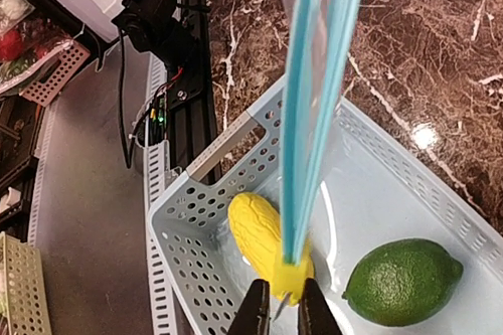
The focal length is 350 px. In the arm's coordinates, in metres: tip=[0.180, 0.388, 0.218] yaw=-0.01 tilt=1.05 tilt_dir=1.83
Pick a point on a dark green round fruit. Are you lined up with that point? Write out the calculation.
Dark green round fruit: pixel (405, 281)
Going straight down, the gripper lands at: (377, 296)
Error right in the image ~ 0.021 m
Error up in the image ~ 0.008 m
Image right, in the arm's axes = (cos(yaw), sin(yaw)) = (cos(-0.01), sin(-0.01)) = (1.000, -0.010)
Image up, in the arm's axes = (-sin(yaw), cos(yaw)) = (0.010, 1.000)
Move = error right * image right + error up * image up = 0.021 * (1.000, -0.010) + 0.008 * (0.010, 1.000) = (0.021, 0.008) m
Goal = tip + move = (0.180, 0.388) + (0.021, 0.008) = (0.201, 0.396) m
Distance to move = sqrt(0.021**2 + 0.008**2) = 0.022 m
Lined up (within 0.02 m)? 0.022 >= 0.02, so no
